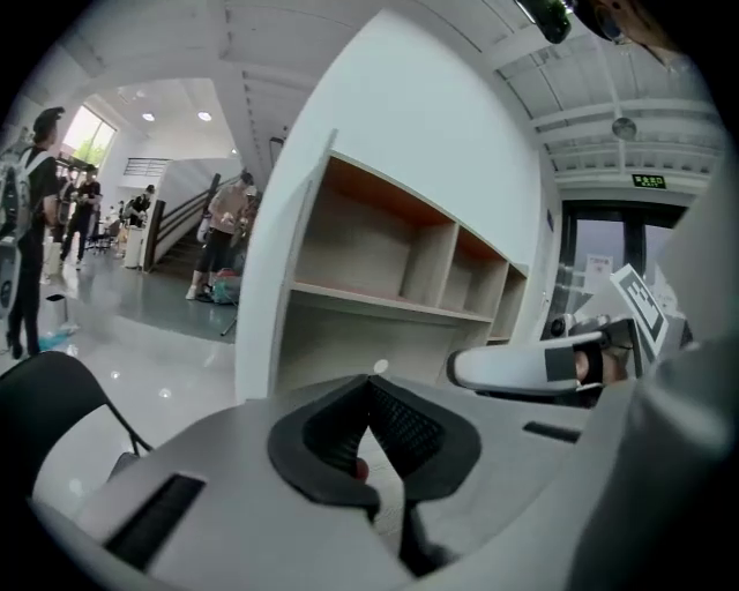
The real-world distance between the spot at column 330, row 196 and the spot at column 412, row 209 is approximately 0.19 meters.
For the spot at column 412, row 209 versus the spot at column 233, row 154, closer to the camera is the spot at column 412, row 209.
The spot at column 364, row 289 sits 0.44 meters from the camera.
The distance between the camera and the spot at column 297, row 197 comes out to 0.32 meters.
Looking at the spot at column 346, row 372 and the spot at column 502, row 212, what sits nearer the lens is the spot at column 346, row 372.
From the viewpoint of this photo, the spot at column 330, row 196 is 0.36 meters away.
The distance from the spot at column 297, row 197 to the spot at column 502, row 212 is 0.89 meters.
